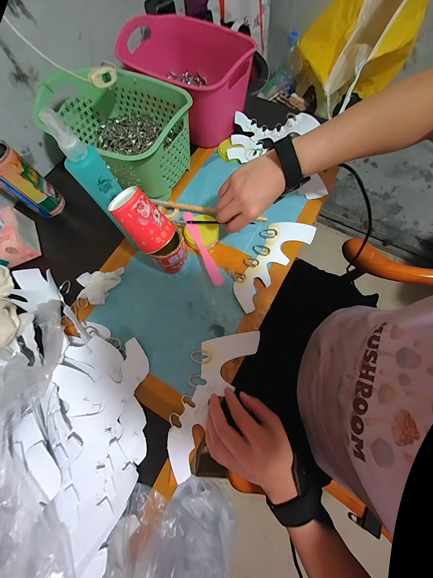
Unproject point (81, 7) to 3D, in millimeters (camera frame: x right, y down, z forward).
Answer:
(-270, -559, 380)

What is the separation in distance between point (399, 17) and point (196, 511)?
64.79 inches

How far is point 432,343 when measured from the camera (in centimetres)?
20.9

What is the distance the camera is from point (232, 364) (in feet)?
1.036

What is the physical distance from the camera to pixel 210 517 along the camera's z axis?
2.425 feet

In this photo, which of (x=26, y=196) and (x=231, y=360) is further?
(x=26, y=196)

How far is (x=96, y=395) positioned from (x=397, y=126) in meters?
0.553

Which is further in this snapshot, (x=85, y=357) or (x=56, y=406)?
(x=85, y=357)

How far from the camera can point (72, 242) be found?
48.0 centimetres

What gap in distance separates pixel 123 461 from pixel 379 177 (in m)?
1.471

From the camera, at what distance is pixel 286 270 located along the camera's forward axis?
14.34 inches

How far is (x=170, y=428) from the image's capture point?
0.963ft

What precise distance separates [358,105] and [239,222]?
19.8 cm

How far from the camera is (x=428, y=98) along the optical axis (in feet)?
0.743

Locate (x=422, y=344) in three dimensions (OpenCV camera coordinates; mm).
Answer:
(232, 62, 215)

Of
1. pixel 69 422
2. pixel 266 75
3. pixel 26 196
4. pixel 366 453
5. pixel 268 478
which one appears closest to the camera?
pixel 366 453

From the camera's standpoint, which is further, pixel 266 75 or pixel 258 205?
pixel 266 75

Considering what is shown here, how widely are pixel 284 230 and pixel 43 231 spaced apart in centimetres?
51.9

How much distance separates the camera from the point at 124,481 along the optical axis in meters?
0.262

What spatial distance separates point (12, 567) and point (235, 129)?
0.752m

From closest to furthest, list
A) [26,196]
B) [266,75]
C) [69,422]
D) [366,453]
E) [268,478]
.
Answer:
[366,453] < [268,478] < [69,422] < [26,196] < [266,75]

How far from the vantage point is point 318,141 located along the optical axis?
25.3 centimetres

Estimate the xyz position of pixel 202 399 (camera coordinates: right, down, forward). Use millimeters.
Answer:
(-23, 174, 301)
